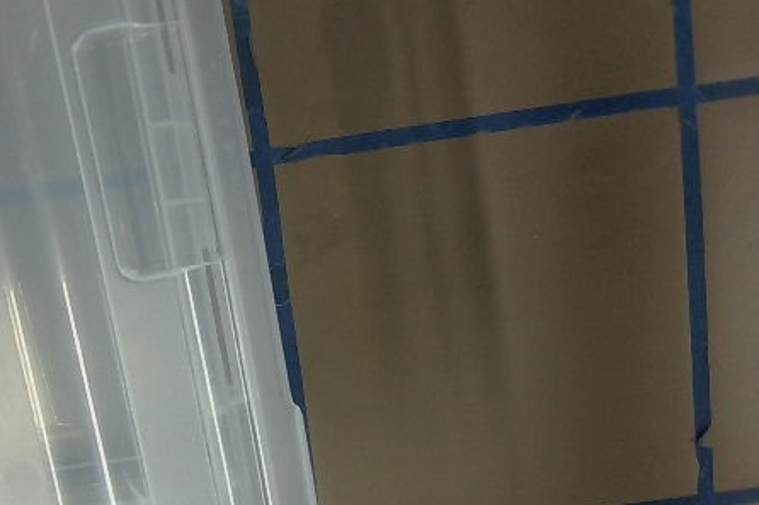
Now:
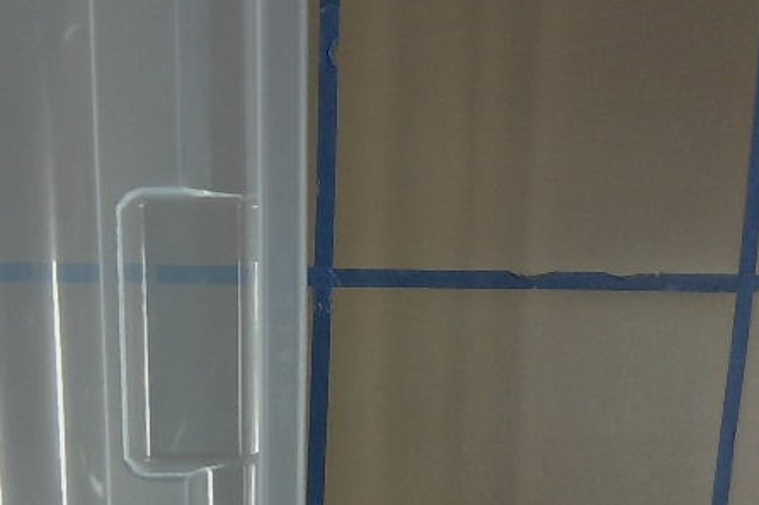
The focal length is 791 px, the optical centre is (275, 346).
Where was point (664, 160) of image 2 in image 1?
out of view
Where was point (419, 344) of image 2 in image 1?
out of view
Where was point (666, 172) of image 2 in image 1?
out of view
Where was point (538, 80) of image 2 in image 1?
out of view
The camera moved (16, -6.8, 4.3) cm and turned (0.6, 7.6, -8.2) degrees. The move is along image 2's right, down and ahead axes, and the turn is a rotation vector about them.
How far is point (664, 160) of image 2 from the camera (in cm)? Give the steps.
Same point in image 1: out of view, so can't triangulate
Estimated depth ≈ 42.6 cm
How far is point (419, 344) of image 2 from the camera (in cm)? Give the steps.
Same point in image 1: out of view, so can't triangulate
Estimated depth ≈ 43.4 cm
